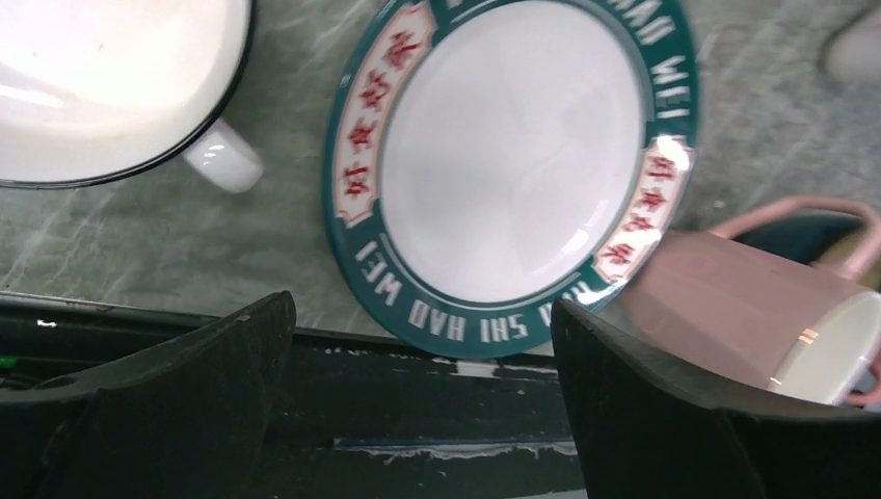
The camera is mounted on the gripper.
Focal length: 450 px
Looking at the big plate at (513, 156), would the white cup at (105, 73) have to come closer to the camera or go farther from it to end up there?
1) farther
2) closer
Answer: 1
Relative to the photo, should the white cup at (105, 73) be pushed down or up so it arrives at the pink mug at (748, 313)?
1) down
2) up
Answer: 1
To put the pink mug at (748, 313) at the big plate at (513, 156), which way in the frame must it move? Select up or down.
1) up
2) down
Answer: 1
For alignment with the gripper, which side of the frame should the white cup at (105, 73) be shifted toward?
1) left
2) right
Answer: 2
